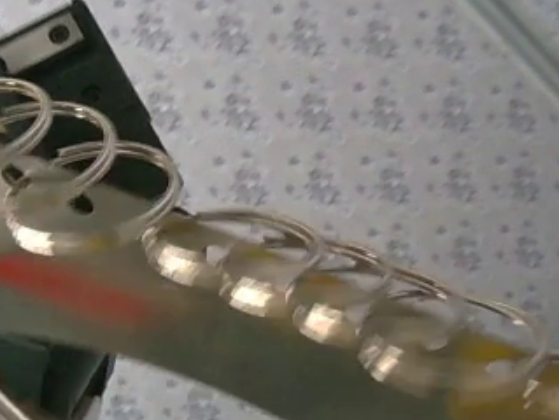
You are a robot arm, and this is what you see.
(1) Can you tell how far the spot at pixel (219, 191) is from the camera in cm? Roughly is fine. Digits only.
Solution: 79
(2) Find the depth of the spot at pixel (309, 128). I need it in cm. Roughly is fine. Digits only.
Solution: 80
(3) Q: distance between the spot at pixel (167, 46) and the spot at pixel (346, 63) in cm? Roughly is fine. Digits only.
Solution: 20
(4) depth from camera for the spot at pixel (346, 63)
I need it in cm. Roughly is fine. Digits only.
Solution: 80
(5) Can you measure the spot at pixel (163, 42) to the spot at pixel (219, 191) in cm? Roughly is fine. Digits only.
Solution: 18
